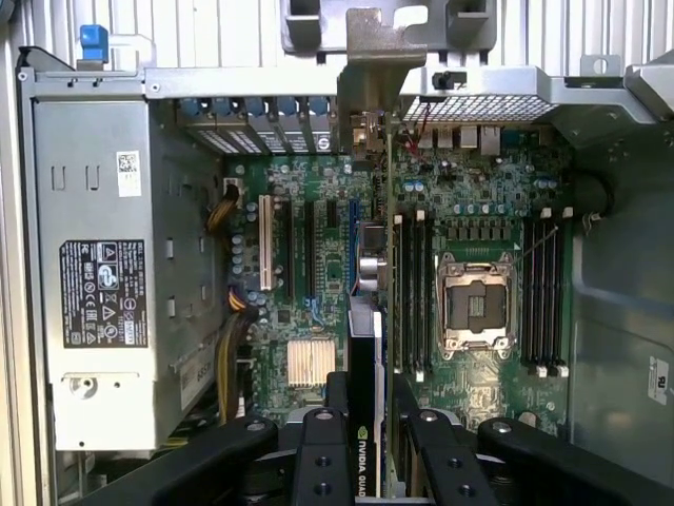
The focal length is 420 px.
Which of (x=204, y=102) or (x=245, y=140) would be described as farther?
(x=245, y=140)

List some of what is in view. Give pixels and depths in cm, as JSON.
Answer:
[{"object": "gpu", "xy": [365, 342], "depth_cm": 13.6}]

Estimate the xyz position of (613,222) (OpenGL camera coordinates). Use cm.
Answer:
(22.5, 2.8, -33.6)

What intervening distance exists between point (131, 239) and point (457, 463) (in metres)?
0.220

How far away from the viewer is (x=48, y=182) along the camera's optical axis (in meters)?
0.240

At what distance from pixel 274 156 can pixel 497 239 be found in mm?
220

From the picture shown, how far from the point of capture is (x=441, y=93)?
23.5 cm

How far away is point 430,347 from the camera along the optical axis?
0.393 m

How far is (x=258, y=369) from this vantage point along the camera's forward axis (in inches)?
15.63

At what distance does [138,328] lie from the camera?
24.7 cm

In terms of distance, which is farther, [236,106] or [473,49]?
[473,49]

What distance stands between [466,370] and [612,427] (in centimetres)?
12.2

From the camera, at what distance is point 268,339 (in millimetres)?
395

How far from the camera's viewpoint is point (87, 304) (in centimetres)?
24.5

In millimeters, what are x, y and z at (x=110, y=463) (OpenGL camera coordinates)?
(-164, -148, -296)

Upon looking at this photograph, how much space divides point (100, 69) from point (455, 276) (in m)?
0.313

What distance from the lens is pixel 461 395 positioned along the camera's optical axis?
1.308ft
